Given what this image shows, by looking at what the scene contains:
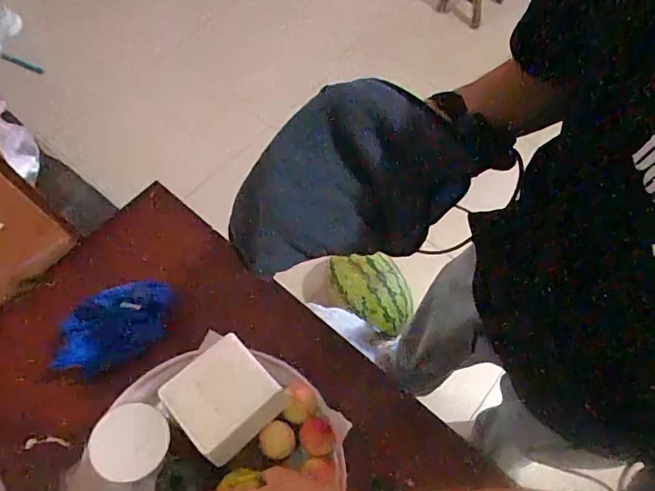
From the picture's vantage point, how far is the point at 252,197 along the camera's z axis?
1.351 ft

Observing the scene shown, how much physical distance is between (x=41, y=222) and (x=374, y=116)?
582 mm

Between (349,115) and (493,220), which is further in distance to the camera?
(493,220)

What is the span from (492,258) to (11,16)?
2170 mm

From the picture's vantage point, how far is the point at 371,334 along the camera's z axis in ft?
4.41

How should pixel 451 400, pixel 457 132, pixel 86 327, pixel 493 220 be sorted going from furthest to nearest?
1. pixel 451 400
2. pixel 86 327
3. pixel 493 220
4. pixel 457 132

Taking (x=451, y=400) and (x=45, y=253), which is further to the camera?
(x=451, y=400)

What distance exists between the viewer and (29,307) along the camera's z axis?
0.80 m

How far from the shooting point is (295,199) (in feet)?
1.39

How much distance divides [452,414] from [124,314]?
3.282ft

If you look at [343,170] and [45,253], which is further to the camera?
[45,253]

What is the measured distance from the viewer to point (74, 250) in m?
0.81

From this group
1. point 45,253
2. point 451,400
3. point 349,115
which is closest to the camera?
point 349,115

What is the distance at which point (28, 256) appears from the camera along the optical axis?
757mm

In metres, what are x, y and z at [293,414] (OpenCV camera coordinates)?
(-0.042, 0.221, 0.634)

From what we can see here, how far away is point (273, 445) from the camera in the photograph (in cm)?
61.6

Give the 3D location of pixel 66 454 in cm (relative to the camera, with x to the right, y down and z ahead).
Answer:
(-35.6, 28.5, 68.7)

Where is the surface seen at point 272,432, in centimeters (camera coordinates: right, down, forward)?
(-6.8, 23.7, 62.1)

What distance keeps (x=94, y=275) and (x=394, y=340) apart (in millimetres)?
810

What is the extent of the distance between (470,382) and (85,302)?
1.05 metres

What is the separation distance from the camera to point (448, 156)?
44.1 cm

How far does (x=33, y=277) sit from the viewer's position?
78.3cm

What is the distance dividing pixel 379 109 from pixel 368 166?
0.05 metres
